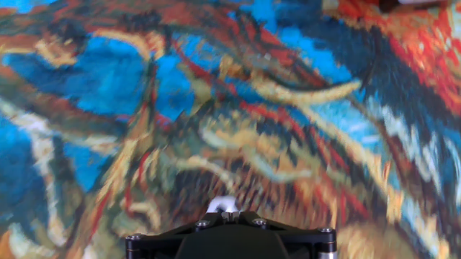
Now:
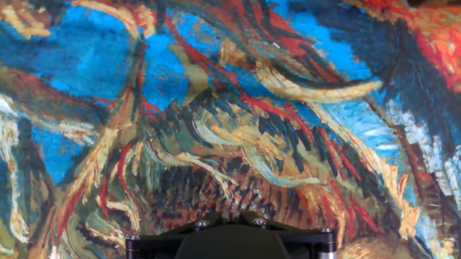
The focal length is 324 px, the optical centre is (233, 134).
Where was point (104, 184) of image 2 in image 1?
[127, 188]
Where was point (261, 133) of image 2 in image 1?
[259, 135]
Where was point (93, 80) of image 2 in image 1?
[113, 99]
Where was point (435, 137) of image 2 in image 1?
[412, 127]
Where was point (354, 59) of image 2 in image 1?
[336, 64]
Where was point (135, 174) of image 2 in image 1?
[153, 178]
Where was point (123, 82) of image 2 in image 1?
[139, 99]
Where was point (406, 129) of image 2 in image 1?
[386, 121]
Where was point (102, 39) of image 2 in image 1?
[119, 64]
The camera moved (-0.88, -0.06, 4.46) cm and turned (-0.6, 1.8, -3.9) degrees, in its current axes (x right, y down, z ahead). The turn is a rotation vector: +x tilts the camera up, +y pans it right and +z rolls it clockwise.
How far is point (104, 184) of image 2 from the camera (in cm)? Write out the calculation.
Match in image 1: (127, 188)
Lens distortion: small
With the camera's turn undone = (127, 188) rotated by (0.6, -1.8, 3.9) degrees = (112, 177)
Disparity in x = 112 − 104 = 8 px, too small to triangulate
Estimated depth ≈ 28.9 cm
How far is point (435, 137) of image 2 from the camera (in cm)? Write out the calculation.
Match in image 1: (412, 127)
Lens distortion: small
With the camera's turn undone = (412, 127) rotated by (0.6, -1.8, 3.9) degrees = (399, 135)
Disparity in x = 399 − 435 = -36 px
Pixels from centre = 399 − 233 = 166 px
Depth = (focal length × move right − pixels from centre × move ahead) ÷ disparity = (324 × (-0.88) − 166 × 4.46) ÷ (-36) = (-285.12 − 740.36) ÷ (-36) = -1025.48 ÷ (-36) = 28.5 cm
